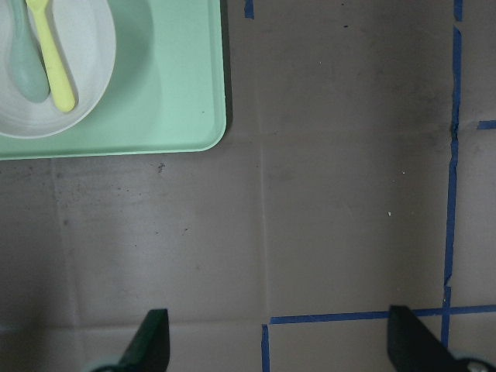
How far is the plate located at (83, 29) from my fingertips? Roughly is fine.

0.39 meters

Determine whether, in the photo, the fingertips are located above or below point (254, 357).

above

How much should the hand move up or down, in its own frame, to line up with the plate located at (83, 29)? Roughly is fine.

up: 0.21 meters

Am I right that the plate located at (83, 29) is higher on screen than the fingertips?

yes

